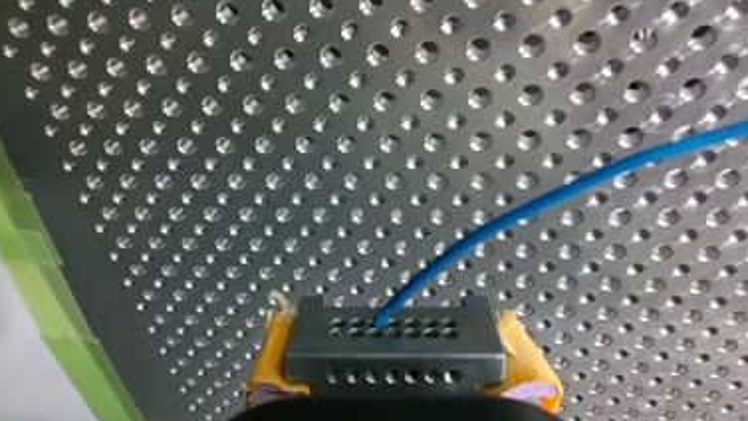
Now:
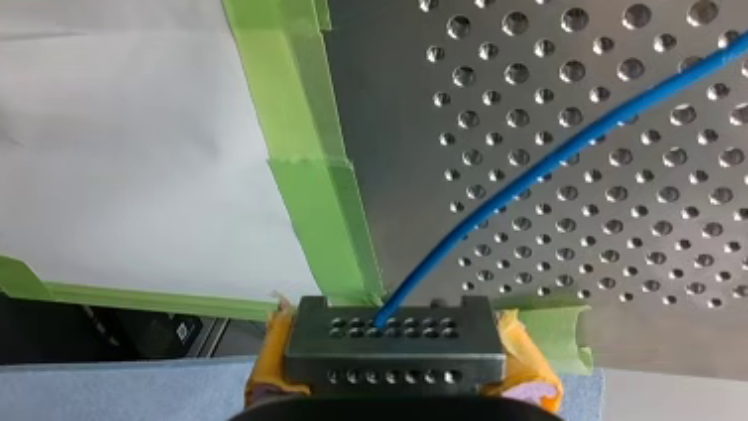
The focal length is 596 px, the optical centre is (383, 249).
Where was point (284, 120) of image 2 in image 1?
[46, 312]
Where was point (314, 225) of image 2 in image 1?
[83, 380]
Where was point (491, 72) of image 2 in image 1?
[165, 295]
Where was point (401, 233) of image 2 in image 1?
[144, 387]
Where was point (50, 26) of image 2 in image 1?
out of view
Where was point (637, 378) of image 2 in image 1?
out of view
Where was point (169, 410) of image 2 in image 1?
out of view
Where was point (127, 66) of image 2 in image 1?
out of view
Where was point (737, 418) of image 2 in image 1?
out of view
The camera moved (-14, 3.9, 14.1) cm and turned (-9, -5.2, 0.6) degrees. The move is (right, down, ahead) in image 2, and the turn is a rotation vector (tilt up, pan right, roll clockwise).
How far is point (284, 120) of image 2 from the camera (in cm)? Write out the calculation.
Match in image 1: (46, 312)
Lens distortion: small
Without the rotation = (46, 312) rotated by (9, 5.2, -0.6) degrees = (116, 220)
Shift in x = 116 − 284 = -168 px
Pixels from centre = 116 − 383 = -267 px
Depth = (focal length × move right − pixels from centre × move ahead) / shift = (596 × (-14) − (-267) × 14.1) / (-168) = (-8344 − (-3764.7)) / (-168) = -4579.3 / (-168) = 27.3 cm
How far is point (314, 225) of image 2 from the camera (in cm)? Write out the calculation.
Match in image 1: (83, 380)
Lens distortion: small
Without the rotation = (83, 380) rotated by (9, 5.2, -0.6) degrees = (154, 284)
Shift in x = 154 − 314 = -160 px
Pixels from centre = 154 − 383 = -229 px
Depth = (focal length × move right − pixels from centre × move ahead) / shift = (596 × (-14) − (-229) × 14.1) / (-160) = (-8344 − (-3228.9)) / (-160) = -5115.1 / (-160) = 32.0 cm
